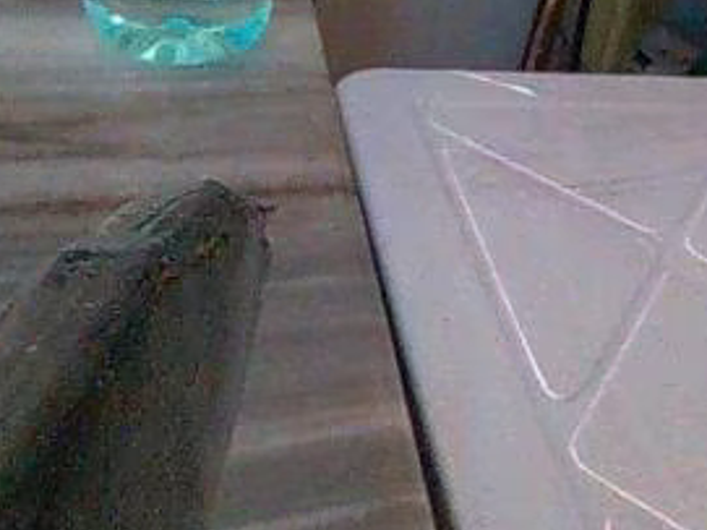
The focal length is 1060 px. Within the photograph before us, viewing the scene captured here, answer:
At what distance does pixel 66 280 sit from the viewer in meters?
0.079

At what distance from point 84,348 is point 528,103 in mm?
342

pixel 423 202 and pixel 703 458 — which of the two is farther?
pixel 423 202

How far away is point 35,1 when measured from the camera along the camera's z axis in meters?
0.410

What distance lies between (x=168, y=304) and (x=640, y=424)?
207 millimetres

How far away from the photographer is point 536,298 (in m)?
0.301

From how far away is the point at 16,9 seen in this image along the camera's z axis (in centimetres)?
40.4

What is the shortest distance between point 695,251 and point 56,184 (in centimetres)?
19.5

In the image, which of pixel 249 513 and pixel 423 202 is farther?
pixel 423 202

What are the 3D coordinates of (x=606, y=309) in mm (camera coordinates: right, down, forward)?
(73, 13, 299)

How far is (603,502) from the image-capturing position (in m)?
0.242

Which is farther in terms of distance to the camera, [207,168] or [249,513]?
[207,168]

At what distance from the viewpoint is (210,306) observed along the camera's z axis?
3.45 inches

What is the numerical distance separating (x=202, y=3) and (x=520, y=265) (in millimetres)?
149

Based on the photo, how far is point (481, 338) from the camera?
0.934ft

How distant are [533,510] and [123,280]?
0.588 ft

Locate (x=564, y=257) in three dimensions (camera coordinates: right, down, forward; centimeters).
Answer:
(6.5, -0.2, 31.9)

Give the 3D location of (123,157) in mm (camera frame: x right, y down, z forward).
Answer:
(-69, -33, 334)

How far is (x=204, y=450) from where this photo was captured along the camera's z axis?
3.51 inches

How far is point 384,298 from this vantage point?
30.0 cm

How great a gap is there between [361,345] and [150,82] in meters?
0.147
